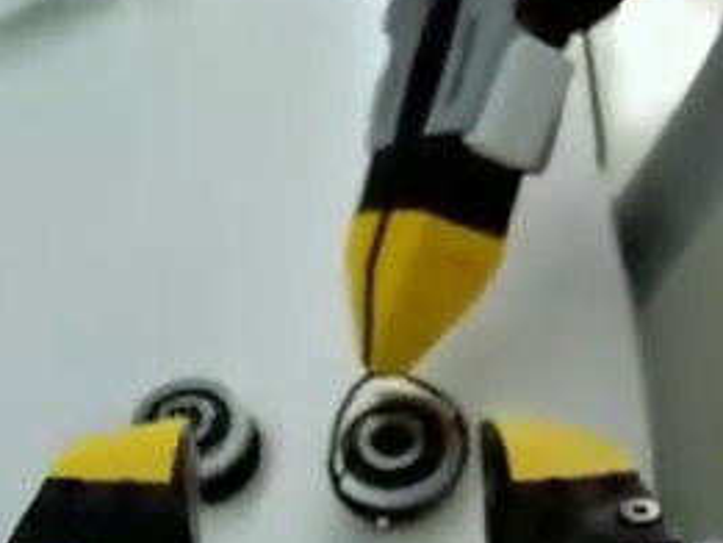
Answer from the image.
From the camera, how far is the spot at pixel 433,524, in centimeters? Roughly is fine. The depth is 17 cm.
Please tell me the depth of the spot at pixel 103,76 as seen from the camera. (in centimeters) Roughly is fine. The depth is 46 cm.
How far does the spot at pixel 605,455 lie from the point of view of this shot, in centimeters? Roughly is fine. The spot at pixel 605,455 sits about 9 cm away.
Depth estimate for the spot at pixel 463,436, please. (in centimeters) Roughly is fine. The spot at pixel 463,436 sits about 18 cm away.
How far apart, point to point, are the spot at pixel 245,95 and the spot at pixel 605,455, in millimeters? About 361 mm, straight-line.
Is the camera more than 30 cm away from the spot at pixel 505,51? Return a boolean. false
